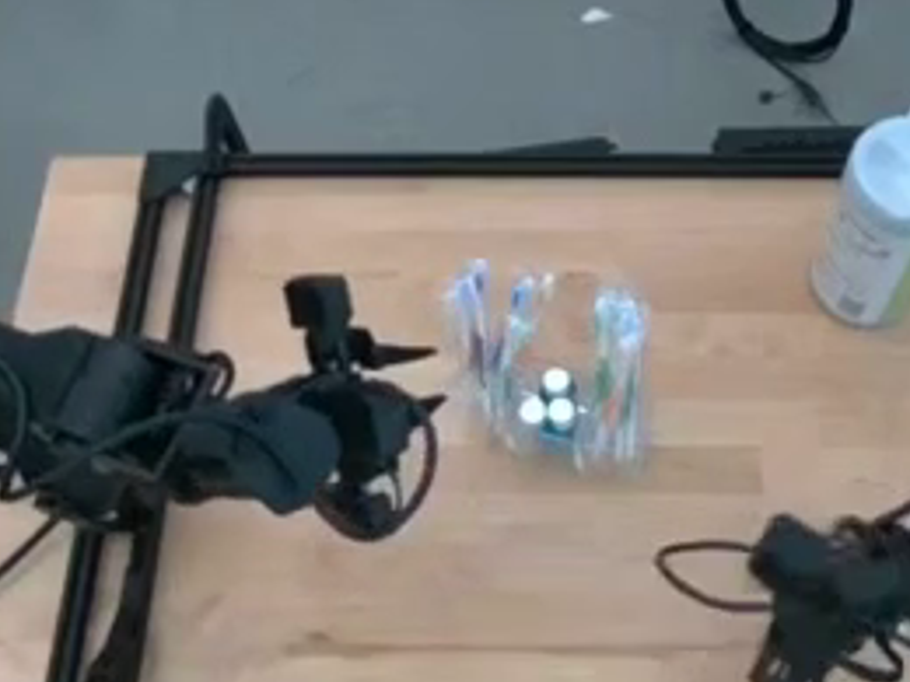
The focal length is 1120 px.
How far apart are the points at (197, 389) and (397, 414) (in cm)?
12.0
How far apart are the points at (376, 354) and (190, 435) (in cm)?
14.9
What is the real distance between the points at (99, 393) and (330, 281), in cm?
15.6
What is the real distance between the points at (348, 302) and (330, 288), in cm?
1.5
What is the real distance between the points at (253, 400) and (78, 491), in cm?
28.5
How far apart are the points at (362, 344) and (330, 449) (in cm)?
8.2
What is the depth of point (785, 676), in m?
0.788
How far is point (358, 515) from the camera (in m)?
0.753
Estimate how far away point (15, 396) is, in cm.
63.5
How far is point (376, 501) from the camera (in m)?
0.752
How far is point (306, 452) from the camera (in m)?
0.632
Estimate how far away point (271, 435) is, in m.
0.621
